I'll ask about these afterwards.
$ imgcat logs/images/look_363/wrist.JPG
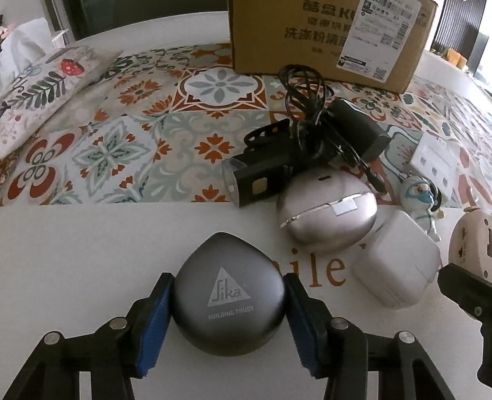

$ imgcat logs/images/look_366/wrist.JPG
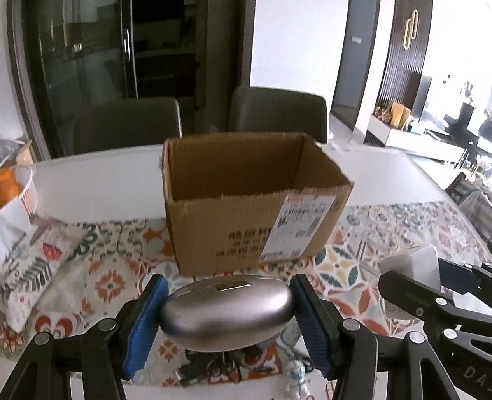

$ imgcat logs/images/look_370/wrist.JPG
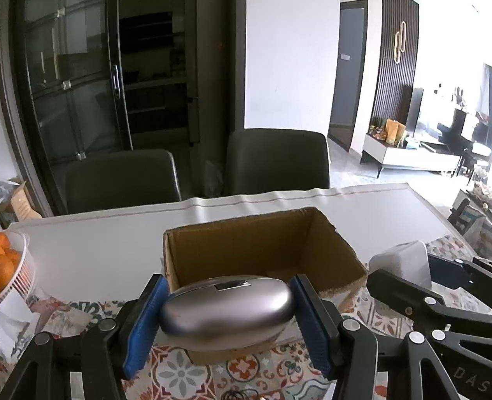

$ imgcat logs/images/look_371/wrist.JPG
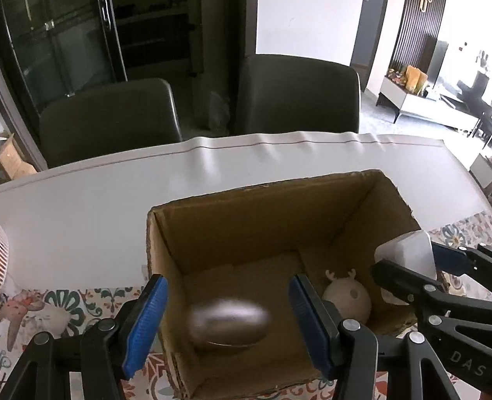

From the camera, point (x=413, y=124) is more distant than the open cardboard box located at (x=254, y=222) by 78 inches.
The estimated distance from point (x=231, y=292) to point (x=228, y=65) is 56 inches.
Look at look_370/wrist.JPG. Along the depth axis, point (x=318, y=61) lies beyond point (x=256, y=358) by 38 inches.
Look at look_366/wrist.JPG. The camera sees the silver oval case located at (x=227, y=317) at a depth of 3 inches.
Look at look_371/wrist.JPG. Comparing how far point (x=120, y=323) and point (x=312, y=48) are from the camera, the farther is point (x=312, y=48).
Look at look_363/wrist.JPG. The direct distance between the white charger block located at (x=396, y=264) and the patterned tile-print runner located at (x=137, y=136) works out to 8 inches.
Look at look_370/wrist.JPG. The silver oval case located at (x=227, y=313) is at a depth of 3 inches.
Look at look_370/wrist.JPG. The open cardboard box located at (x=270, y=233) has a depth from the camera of 14 inches.
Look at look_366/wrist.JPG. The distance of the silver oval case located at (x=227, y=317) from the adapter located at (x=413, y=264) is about 5 inches.
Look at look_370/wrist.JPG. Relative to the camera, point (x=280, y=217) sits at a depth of 14 inches.
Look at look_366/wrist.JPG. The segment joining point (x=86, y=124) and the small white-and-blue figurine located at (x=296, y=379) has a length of 33 inches.
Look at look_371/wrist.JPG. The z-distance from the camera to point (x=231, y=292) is 11 inches.
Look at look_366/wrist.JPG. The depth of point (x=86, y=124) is 24 inches.
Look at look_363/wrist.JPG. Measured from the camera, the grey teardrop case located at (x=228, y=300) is 4 inches away.
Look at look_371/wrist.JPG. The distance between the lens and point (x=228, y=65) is 52 inches.
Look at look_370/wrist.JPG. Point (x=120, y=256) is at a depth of 18 inches.
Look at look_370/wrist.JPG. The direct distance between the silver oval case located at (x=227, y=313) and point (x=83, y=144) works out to 66 inches.
